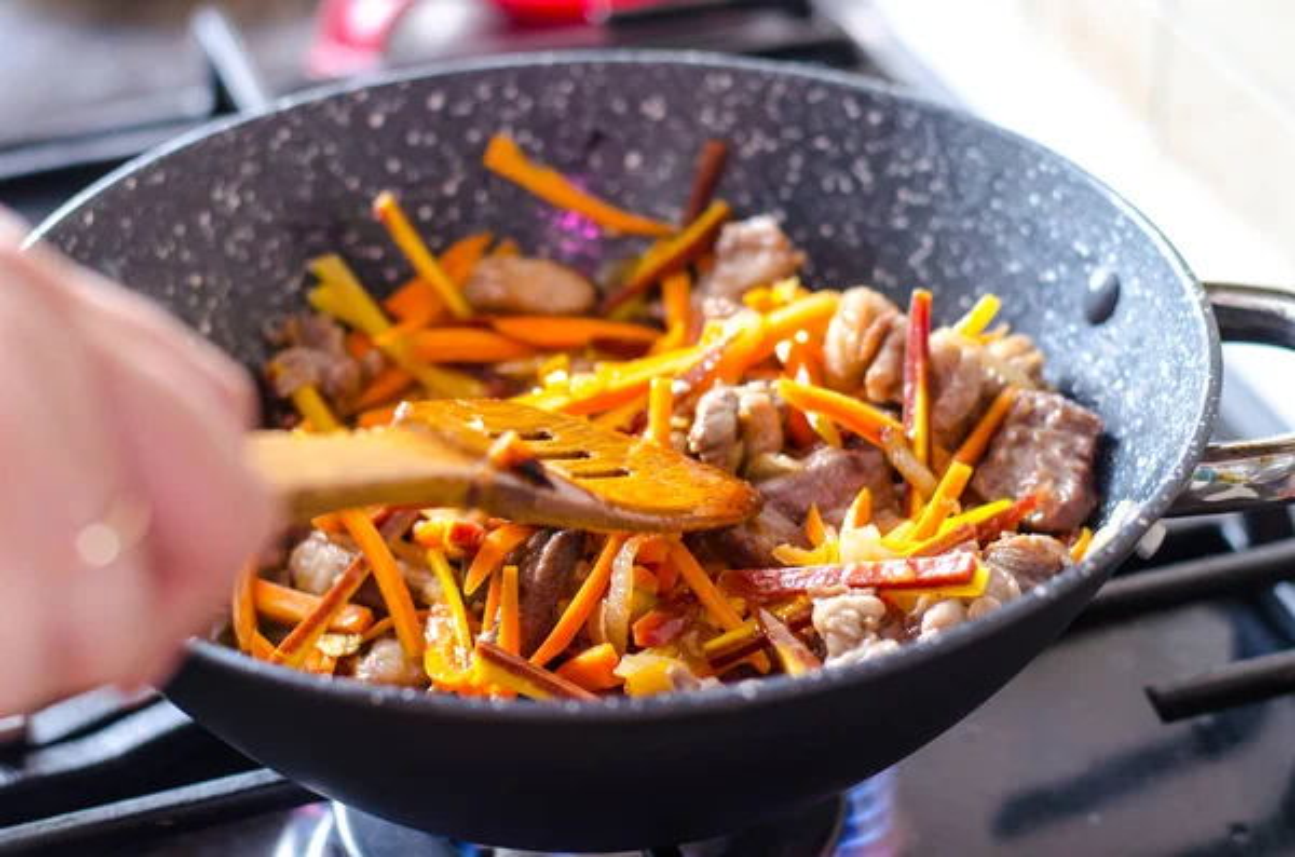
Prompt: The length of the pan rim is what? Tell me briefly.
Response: Maybe 0.249 metres.

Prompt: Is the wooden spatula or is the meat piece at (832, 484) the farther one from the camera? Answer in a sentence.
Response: That would be the meat piece.

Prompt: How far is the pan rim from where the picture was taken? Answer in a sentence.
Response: It's 0.440 metres away.

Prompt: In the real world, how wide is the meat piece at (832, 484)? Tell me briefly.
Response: Probably around 0.023 metres.

